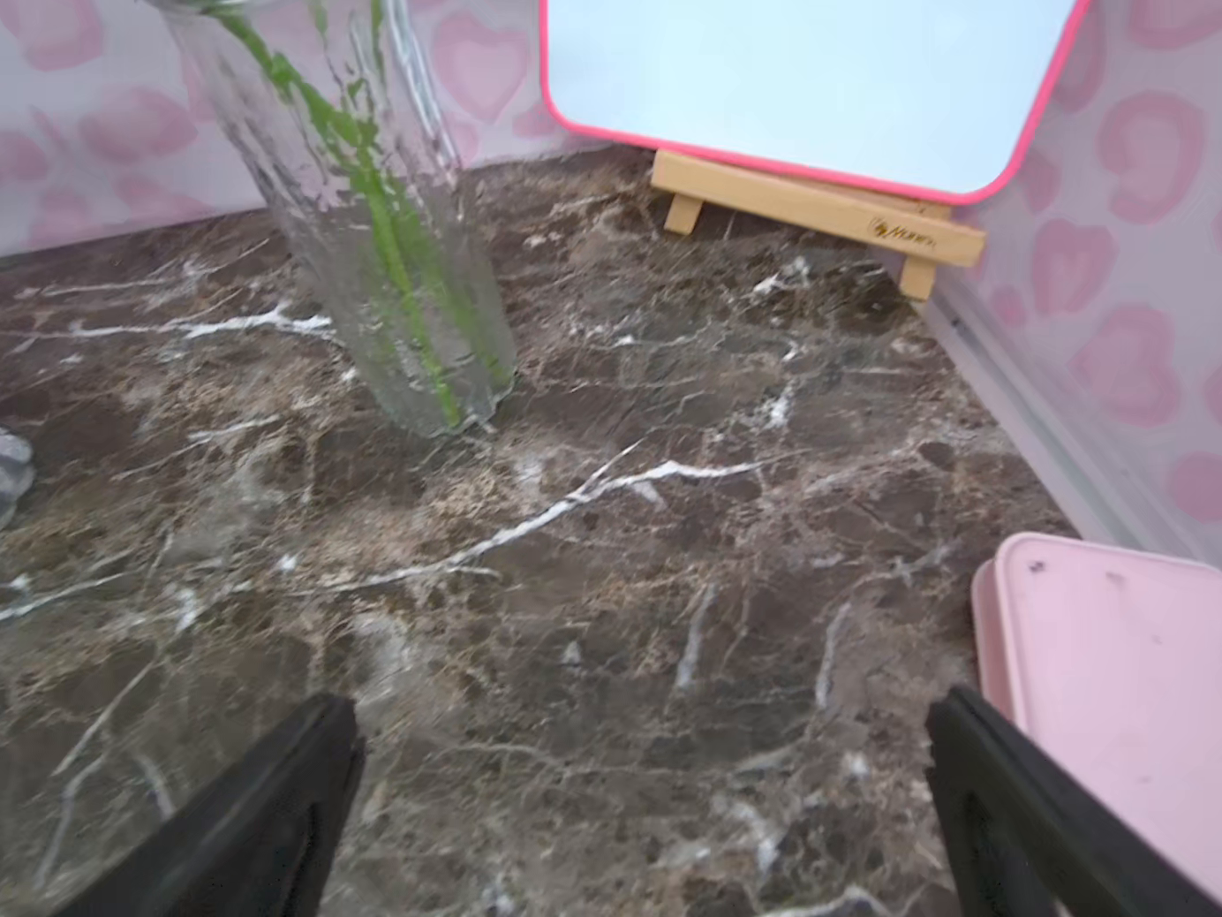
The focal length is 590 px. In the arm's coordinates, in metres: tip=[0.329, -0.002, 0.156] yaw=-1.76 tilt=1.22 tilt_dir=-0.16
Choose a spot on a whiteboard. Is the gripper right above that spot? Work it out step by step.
Whiteboard: at (818, 17)
Where the gripper would land: (662, 864)
Gap right in the image ≈ 0.094 m
Gap up in the image ≈ 0.320 m
Image right, in the arm's axes = (cos(yaw), sin(yaw)) = (cos(-1.76), sin(-1.76)) = (-0.188, -0.982)
Image up, in the arm's axes = (-sin(yaw), cos(yaw)) = (0.982, -0.188)
Move = gap right · image right + gap up · image up = 0.094 · (-0.188, -0.982) + 0.320 · (0.982, -0.188) = (0.297, -0.152) m
Goal = tip + move = (0.329, -0.002) + (0.297, -0.152) = (0.626, -0.154) m
Distance to move = √(0.297² + (-0.152)²) = 0.334 m
Lined up (within 0.02 m)? 0.334 ≥ 0.02, so no
